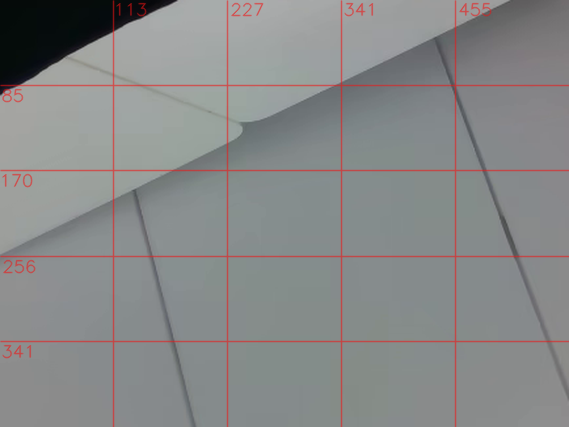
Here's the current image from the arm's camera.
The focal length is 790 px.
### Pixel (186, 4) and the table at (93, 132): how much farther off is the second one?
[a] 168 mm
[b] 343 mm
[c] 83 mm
a

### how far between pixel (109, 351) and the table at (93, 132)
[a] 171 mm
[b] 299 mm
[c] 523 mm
b

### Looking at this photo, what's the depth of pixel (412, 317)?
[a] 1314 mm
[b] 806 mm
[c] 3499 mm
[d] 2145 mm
b

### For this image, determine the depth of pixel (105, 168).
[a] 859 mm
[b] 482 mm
a

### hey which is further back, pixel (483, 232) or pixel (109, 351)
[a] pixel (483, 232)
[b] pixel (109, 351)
b

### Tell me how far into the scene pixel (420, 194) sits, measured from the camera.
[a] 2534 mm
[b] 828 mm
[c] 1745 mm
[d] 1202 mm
b

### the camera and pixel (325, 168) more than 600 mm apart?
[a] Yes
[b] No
a

